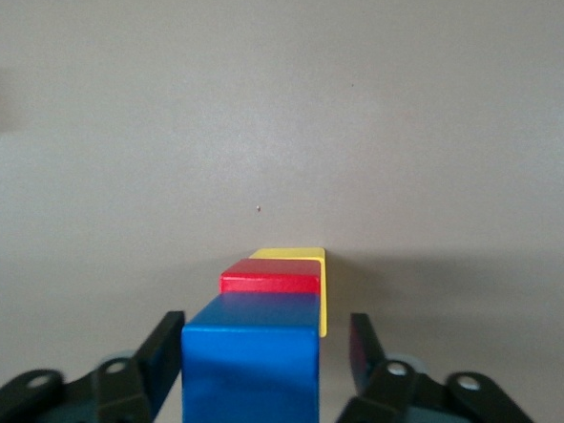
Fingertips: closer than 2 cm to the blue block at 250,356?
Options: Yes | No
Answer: No
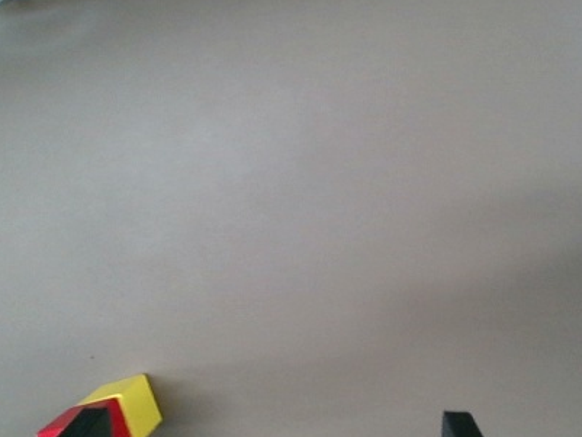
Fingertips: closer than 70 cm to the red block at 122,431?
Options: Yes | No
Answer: Yes
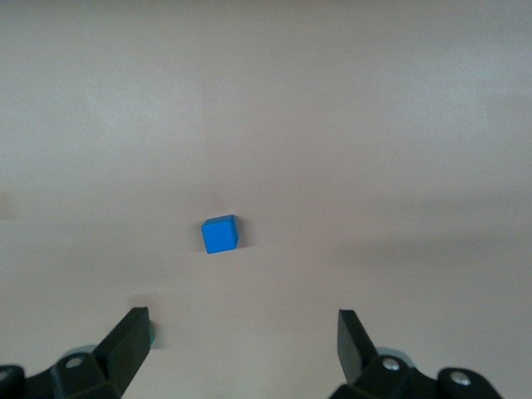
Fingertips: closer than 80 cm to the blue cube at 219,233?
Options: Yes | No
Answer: Yes
